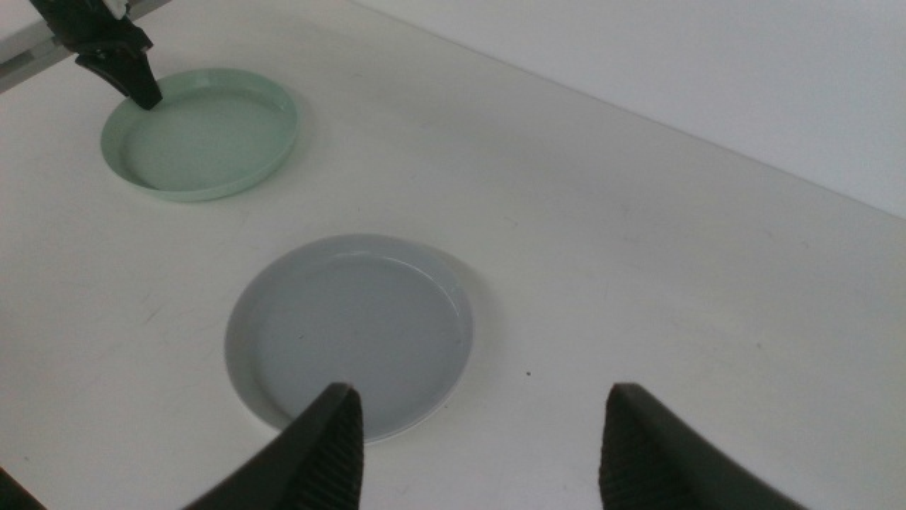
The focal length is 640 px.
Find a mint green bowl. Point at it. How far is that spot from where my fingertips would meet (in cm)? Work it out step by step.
Where the fingertips would meet: pixel (489, 425), depth ≈ 11.9 cm
Mint green bowl: pixel (196, 149), depth ≈ 64.5 cm
Forward = object depth - fingertip depth = 64.5 - 11.9 = 52.6 cm
Right of the fingertips ≈ -26.5 cm
Down from the fingertips ≈ -13.7 cm
Straight-line distance = √(forward² + right² + down²) = √(52.6² + (-26.5)² + (-13.7)²) = 60.5 cm
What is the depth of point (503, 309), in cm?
52.3
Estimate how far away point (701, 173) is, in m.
0.62
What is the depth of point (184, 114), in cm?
67.8
